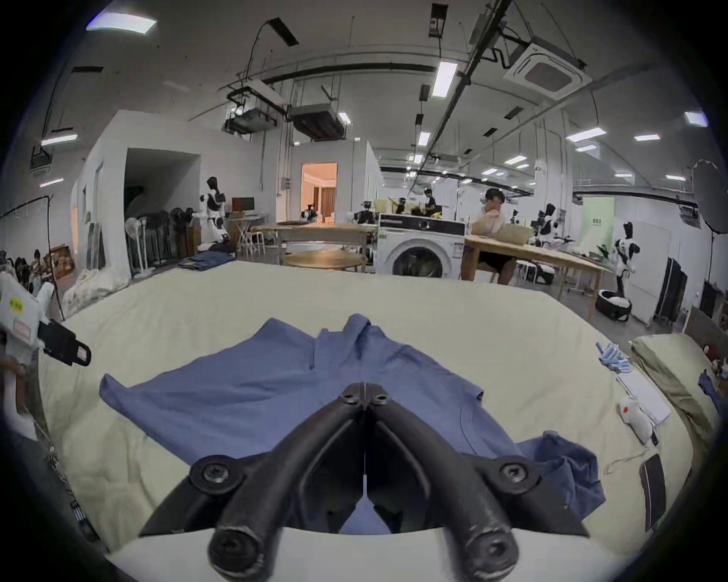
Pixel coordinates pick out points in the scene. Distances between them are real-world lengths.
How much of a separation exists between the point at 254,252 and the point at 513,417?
187.40 inches

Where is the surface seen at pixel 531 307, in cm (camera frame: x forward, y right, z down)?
(68.1, 66.2, 6.6)

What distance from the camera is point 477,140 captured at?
22.539ft

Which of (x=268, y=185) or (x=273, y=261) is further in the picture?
(x=268, y=185)

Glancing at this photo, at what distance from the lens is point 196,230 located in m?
3.712

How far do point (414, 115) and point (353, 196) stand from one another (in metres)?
4.766

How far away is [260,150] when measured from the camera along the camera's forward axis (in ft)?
16.103

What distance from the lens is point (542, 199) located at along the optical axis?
4.418 m

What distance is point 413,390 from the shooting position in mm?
308

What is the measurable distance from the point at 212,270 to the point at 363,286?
2.400 ft

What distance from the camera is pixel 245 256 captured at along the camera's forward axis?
151.51 inches

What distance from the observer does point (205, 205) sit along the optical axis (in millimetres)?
2813

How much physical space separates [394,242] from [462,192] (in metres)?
7.394

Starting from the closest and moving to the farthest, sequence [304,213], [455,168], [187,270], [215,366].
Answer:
[215,366]
[187,270]
[304,213]
[455,168]

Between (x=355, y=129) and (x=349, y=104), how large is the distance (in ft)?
4.710

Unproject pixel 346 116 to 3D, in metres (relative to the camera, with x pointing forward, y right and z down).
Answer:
(6.632, -0.674, -6.881)

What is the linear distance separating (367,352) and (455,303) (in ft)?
1.410

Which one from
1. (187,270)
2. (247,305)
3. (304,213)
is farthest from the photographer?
(304,213)

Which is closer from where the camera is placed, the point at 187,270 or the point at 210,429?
the point at 210,429

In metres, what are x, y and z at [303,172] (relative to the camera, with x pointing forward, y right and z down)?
(5.760, -1.849, -3.623)

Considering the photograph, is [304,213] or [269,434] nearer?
[269,434]

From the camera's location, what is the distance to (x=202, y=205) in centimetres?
278.6

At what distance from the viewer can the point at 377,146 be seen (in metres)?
7.456
